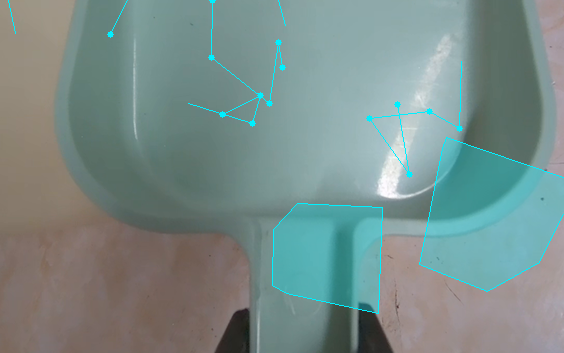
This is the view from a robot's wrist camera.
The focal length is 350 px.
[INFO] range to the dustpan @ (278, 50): 12.3 cm
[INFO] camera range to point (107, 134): 11.1 cm
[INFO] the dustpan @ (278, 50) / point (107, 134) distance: 6.3 cm
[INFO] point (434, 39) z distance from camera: 12.0 cm
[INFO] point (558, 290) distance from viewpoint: 22.0 cm
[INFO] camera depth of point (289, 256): 8.3 cm
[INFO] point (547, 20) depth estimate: 22.5 cm
